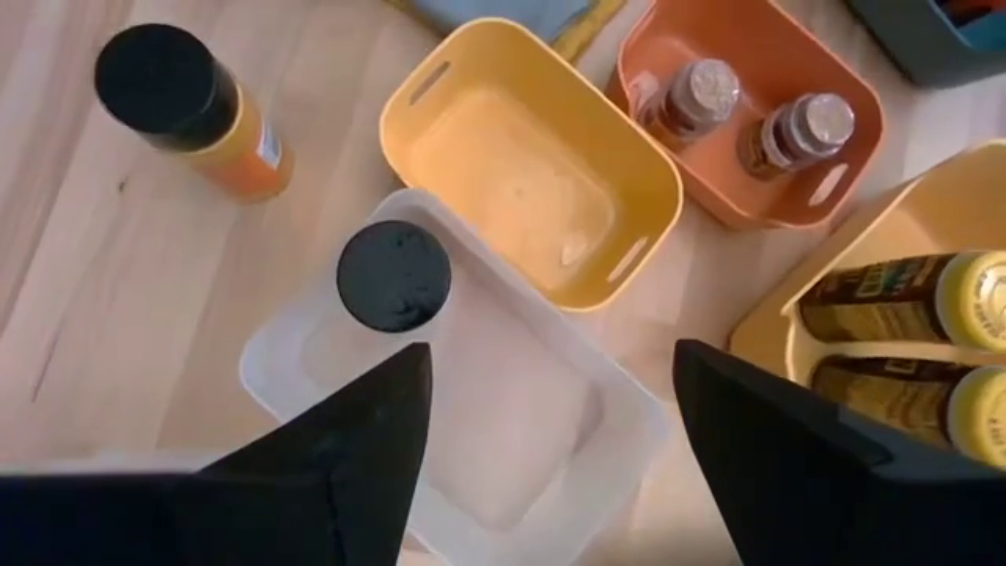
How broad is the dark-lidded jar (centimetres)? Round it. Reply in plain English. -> Just about 4 cm.
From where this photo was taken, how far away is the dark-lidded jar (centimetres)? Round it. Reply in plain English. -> About 20 cm from the camera.
